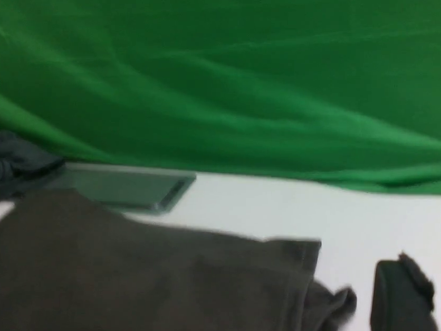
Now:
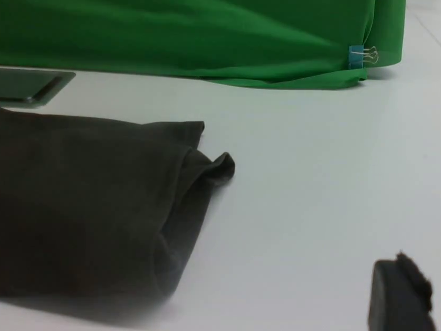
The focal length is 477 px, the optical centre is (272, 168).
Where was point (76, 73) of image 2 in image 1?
[197, 176]
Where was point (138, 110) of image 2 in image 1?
[256, 221]
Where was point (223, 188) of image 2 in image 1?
[346, 326]
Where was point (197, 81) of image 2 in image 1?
[311, 184]
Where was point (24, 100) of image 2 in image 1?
[151, 206]
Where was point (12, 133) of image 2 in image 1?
[141, 249]
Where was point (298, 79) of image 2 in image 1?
[418, 184]
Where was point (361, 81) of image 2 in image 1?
out of view
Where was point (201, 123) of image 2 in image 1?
[318, 242]
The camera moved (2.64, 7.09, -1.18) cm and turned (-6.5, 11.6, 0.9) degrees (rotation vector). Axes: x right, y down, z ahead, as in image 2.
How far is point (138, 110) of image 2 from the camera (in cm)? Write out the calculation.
Match in image 1: (256, 221)
Lens distortion: small
Corrected for the turn = (256, 221) rotated by (6.5, -11.6, -0.9) degrees = (158, 168)
Parallax in y = 168 - 110 = 58 px
Pixels from centre = 168 - 168 = 0 px
Depth = (focal length × move down - pixels from centre × move ahead) / parallax = (477 × 7.09 - 0 × (-1.18)) / 58 = (3381.93 - 0) / 58 = 3381.93 / 58 = 58.3 cm
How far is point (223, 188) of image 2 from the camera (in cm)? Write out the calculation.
Match in image 1: (346, 326)
Lens distortion: small
Corrected for the turn = (346, 326) rotated by (6.5, -11.6, -0.9) degrees = (250, 266)
Parallax in y = 266 - 188 = 78 px
Pixels from centre = 266 - 168 = 98 px
Depth = (focal length × move down - pixels from centre × move ahead) / parallax = (477 × 7.09 - 98 × (-1.18)) / 78 = (3381.93 - (-115.64)) / 78 = 3497.57 / 78 = 44.8 cm
